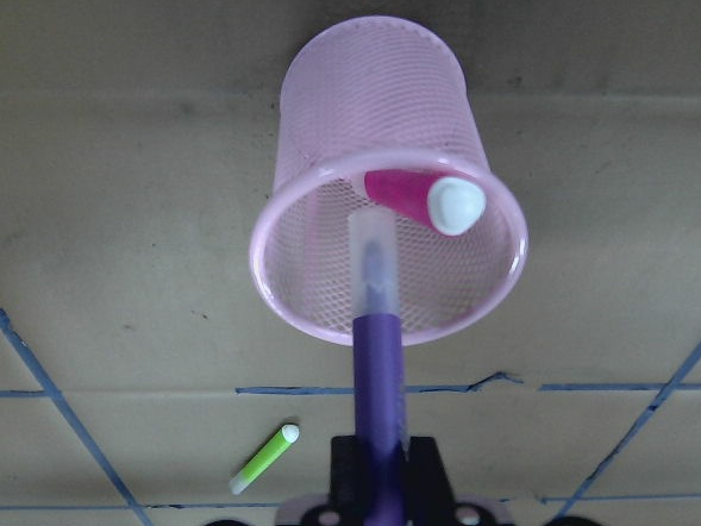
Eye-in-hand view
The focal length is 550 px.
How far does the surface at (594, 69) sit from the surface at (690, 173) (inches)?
roughly 3.4 inches
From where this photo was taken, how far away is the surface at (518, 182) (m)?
roughly 0.278 meters
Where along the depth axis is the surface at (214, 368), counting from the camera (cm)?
roughly 39.5 centimeters
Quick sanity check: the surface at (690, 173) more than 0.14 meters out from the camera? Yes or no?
yes
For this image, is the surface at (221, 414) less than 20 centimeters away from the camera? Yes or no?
no
